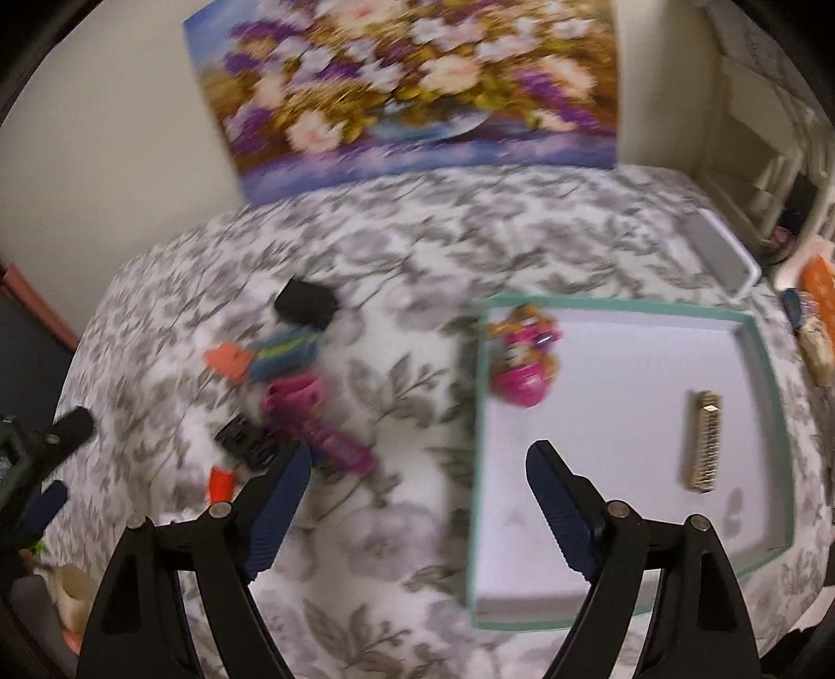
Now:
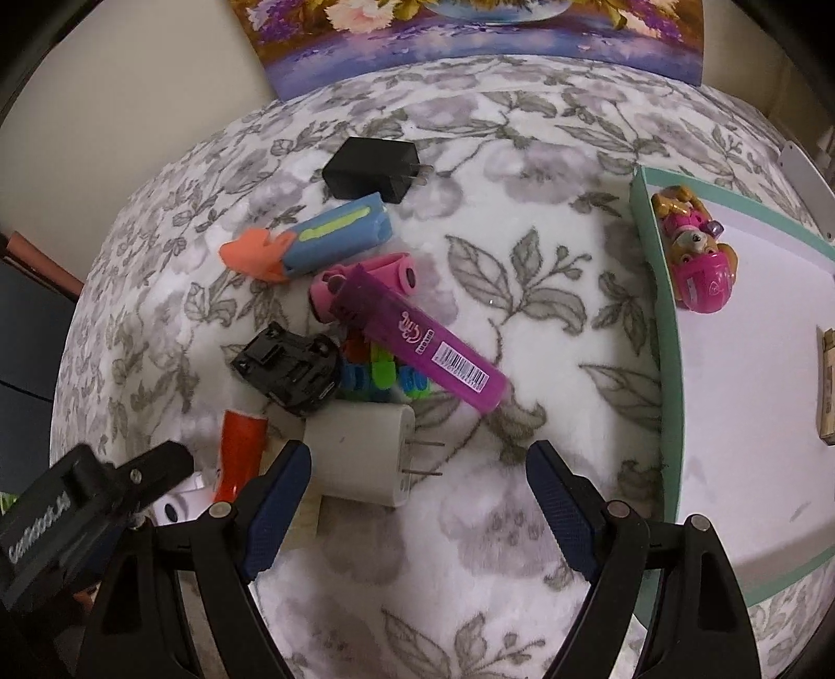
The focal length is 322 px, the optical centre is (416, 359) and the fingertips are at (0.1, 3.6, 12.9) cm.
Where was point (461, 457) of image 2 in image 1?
[348, 502]
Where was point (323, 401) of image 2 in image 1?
[268, 464]
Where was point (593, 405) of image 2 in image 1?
[434, 473]
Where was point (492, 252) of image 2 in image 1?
[377, 371]
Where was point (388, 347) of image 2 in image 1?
[301, 437]
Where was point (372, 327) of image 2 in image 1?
[291, 427]
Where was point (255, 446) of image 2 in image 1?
[229, 488]
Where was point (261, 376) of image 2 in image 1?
[234, 447]
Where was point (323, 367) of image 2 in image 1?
[268, 445]
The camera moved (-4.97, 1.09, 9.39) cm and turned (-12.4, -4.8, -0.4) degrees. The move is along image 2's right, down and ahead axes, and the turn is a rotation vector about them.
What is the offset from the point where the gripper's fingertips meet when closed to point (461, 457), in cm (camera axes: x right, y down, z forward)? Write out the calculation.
In image 1: (348, 502)
Lens distortion: too large to triangulate
Depth by eye ≈ 13.5 cm
Right of the camera ≈ 2.0 cm
Down from the camera ≈ 4.3 cm
Offset = (right, down, depth) − fingertips = (2.0, 4.3, 13.5) − (0.1, 3.6, 12.9) = (1.9, 0.7, 0.6) cm
Between the fingers? yes
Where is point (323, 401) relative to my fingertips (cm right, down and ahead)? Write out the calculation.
In image 1: (268, 464)
Lens distortion: too large to triangulate
Depth by eye ≈ 12.6 cm
Right of the camera = (x − centre x) × depth ÷ focal length = (323 − 416) × 12.6 ÷ 322 = -3.6 cm
Down from the camera = (y − centre y) × depth ÷ focal length = (401 − 359) × 12.6 ÷ 322 = 1.6 cm
Offset = (right, down, depth) − fingertips = (-3.6, 1.6, 12.6) − (0.1, 3.6, 12.9) = (-3.7, -2.0, -0.3) cm
Between the fingers? no
